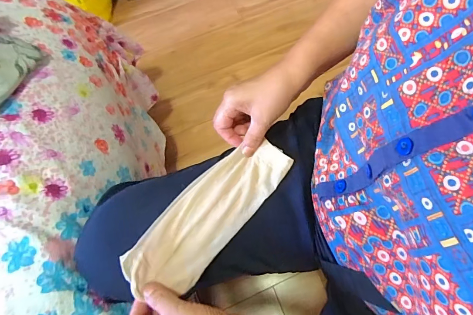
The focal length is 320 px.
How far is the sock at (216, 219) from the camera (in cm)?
36.3
